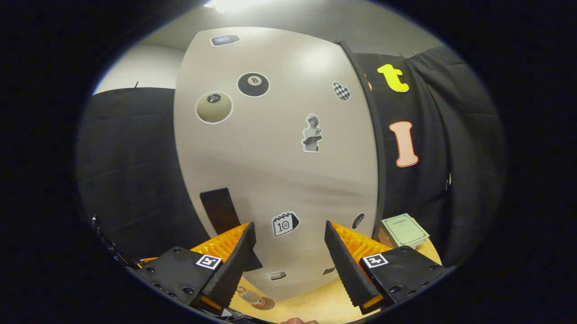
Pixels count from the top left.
Measured from the camera, is pixel (348,265) farther than pixel (395,167)? Answer yes or no.
=> no
Measured from the camera, is pixel (401,192) farther than pixel (224,248)? Answer yes or no.
=> yes
Measured from the camera, is pixel (199,131) farther than pixel (383,83)? Answer yes or no.
=> no
Please determine how far apart pixel (395,167) and pixel (401,192) are.
=> Around 0.200m.
Checking: how far is pixel (389,126) from my camera right now?
=> Roughly 0.676m from the viewpoint.
Next, the distance between pixel (348,265) and pixel (383,83).
=> roughly 1.052m
Work out how far pixel (224,248) is from pixel (389,126).
=> Straight line: 0.934m.
